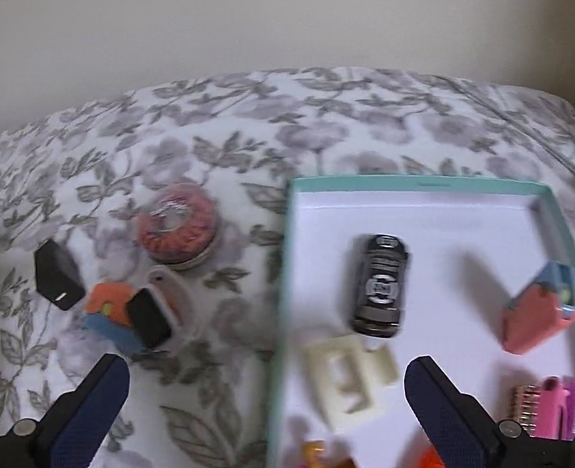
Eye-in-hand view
Q: Which has more distance from the camera: the spot at (320,56) or the spot at (334,232)?
A: the spot at (320,56)
Q: Which has more distance from the camera: the spot at (354,240) or the spot at (224,435)?
A: the spot at (354,240)
Q: Which has more distance from the camera: the spot at (50,220) or the spot at (60,352)?
A: the spot at (50,220)
